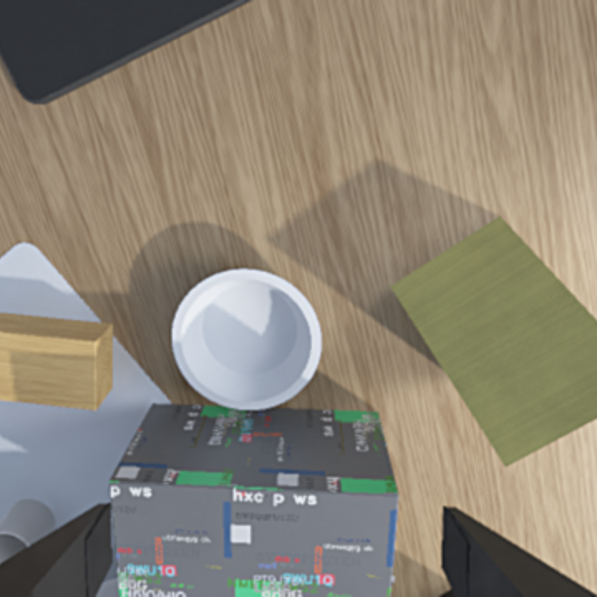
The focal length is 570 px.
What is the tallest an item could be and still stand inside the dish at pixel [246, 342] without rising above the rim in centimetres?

1.9 cm

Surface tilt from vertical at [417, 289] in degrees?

37 degrees

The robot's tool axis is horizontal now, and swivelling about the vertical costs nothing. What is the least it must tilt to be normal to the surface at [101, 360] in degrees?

2 degrees

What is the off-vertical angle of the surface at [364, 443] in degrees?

0 degrees

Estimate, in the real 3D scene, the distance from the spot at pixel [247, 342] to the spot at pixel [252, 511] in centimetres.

9.4 cm

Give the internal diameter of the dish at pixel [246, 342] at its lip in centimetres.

7.0 cm

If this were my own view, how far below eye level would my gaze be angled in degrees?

73 degrees

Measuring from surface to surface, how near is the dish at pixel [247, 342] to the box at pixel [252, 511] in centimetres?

0.9 cm

